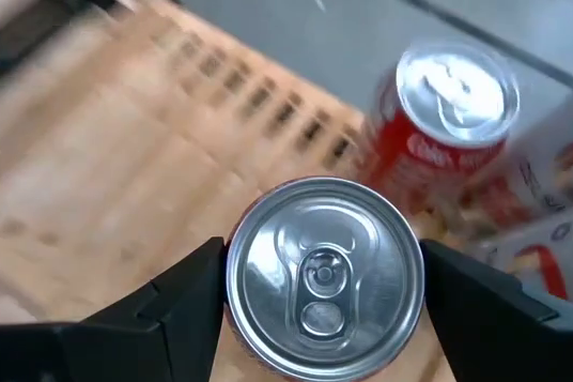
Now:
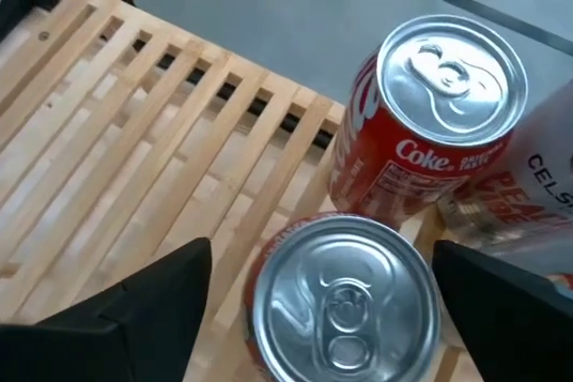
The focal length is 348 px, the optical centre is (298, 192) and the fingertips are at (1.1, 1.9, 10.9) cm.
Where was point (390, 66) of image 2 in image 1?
[407, 77]
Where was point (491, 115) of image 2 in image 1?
[486, 121]
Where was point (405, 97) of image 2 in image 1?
[418, 102]
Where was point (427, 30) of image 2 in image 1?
[438, 50]
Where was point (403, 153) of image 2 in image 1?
[413, 148]
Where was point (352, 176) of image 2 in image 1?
[369, 169]
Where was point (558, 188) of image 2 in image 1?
[541, 190]
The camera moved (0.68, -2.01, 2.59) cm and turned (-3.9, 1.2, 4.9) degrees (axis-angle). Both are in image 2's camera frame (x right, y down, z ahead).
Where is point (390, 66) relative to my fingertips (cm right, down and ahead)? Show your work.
Match in image 1: (407, 77)
Lens distortion: small
With the camera's turn undone = (407, 77) rotated by (3.9, -1.2, -4.9) degrees = (390, 42)
Disparity in y = 42 − 66 = -24 px
Pixels from centre = 42 − 192 = -150 px
Depth = (focal length × move down − pixels from centre × move ahead) ÷ disparity = (348 × (-2.01) − (-150) × 2.59) ÷ (-24) = (-699.48 − (-388.5)) ÷ (-24) = -310.98 ÷ (-24) = 13.0 cm
Right of the camera = (x − centre x) × depth ÷ focal length = (390 − 298) × 13.0 ÷ 348 = 3.4 cm
Down from the camera = (y − centre y) × depth ÷ focal length = (66 − 192) × 13.0 ÷ 348 = -4.7 cm
From the fingertips = (right, down, depth) − fingertips = (3.4, -4.7, 13.0) − (1.1, 1.9, 10.9) = (2.3, -6.6, 2.1) cm
Is that point where the fingertips would close? no
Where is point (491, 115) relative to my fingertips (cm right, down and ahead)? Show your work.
Match in image 1: (486, 121)
Lens distortion: small
With the camera's turn undone = (486, 121) rotated by (3.9, -1.2, -4.9) degrees = (472, 81)
Disparity in y = 81 − 115 = -34 px
Pixels from centre = 81 − 192 = -111 px
Depth = (focal length × move down − pixels from centre × move ahead) ÷ disparity = (348 × (-2.01) − (-111) × 2.59) ÷ (-34) = (-699.48 − (-287.49)) ÷ (-34) = -411.99 ÷ (-34) = 12.1 cm
Right of the camera = (x − centre x) × depth ÷ focal length = (491 − 298) × 12.1 ÷ 348 = 6.7 cm
Down from the camera = (y − centre y) × depth ÷ focal length = (115 − 192) × 12.1 ÷ 348 = -2.7 cm
From the fingertips = (right, down, depth) − fingertips = (6.7, -2.7, 12.1) − (1.1, 1.9, 10.9) = (5.6, -4.6, 1.2) cm
Is that point where the fingertips would close? no
